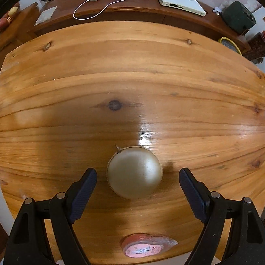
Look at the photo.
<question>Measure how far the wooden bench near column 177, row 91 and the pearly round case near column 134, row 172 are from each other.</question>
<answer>9.6 centimeters.</answer>
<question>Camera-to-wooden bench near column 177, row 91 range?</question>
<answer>12.8 centimeters.</answer>
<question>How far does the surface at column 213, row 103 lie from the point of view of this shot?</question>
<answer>13.4 centimeters.</answer>
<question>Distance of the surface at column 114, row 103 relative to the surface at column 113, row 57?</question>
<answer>5.4 centimeters.</answer>
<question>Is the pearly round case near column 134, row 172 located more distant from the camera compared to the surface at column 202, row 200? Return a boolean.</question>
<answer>True</answer>
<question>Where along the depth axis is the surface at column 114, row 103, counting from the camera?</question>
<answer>12.0 centimeters.</answer>
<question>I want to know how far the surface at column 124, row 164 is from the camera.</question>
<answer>10.4 centimeters.</answer>
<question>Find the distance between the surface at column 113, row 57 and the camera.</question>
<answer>12.0 centimeters.</answer>
